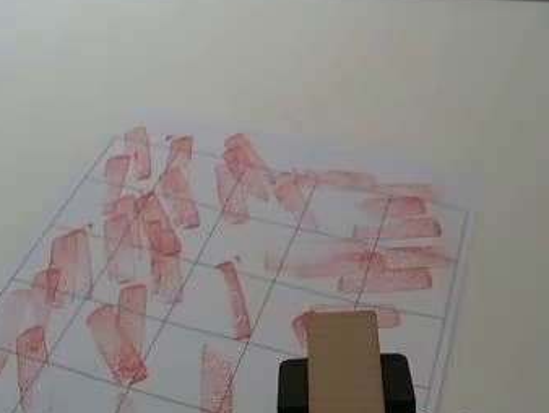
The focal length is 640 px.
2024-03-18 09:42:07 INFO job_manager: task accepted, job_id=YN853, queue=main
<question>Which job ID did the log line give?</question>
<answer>The job ID is YN853.</answer>
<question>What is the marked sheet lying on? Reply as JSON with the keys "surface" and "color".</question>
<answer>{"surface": "plain flat surface", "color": "off-white"}</answer>
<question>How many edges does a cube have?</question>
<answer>A cube has twelve edges.</answer>
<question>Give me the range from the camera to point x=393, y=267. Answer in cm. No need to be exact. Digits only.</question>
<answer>29</answer>
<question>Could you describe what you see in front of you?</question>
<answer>A white sheet of paper with a drawn grid lies on a pale surface, and many reddish rectangular marks are scattered across it at various angles. At the bottom, a tan, wood-like block sits between two black pieces that look like your gripper's jaws.</answer>
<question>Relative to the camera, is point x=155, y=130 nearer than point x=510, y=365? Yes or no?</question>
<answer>no</answer>
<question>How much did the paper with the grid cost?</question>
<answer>I can't tell what the paper cost from a photo.</answer>
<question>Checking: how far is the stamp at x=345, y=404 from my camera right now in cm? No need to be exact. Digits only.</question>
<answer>15</answer>
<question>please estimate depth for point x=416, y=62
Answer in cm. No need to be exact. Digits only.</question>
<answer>38</answer>
